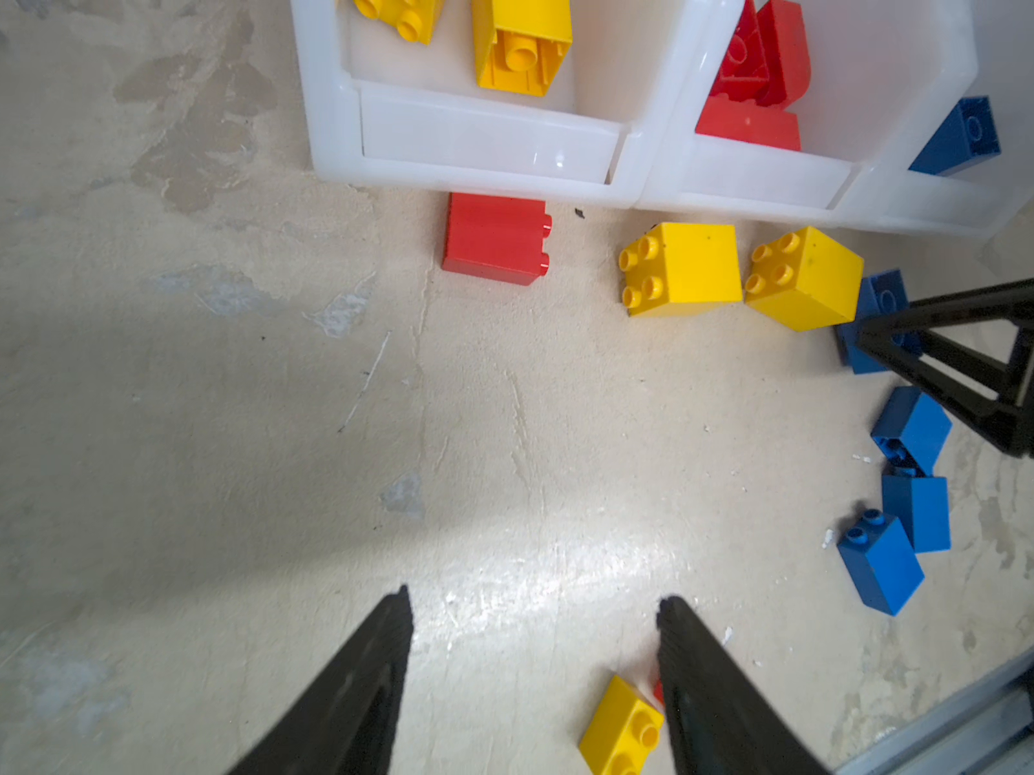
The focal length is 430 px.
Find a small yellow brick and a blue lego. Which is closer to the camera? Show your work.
Small yellow brick: at (620, 741), depth ≈ 16.9 cm
Blue lego: at (874, 547), depth ≈ 22.3 cm
Depths: 16.9 < 22.3
Closer to the camera: small yellow brick
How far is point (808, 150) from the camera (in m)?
0.22
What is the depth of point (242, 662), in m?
0.14
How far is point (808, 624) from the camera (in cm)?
22.4
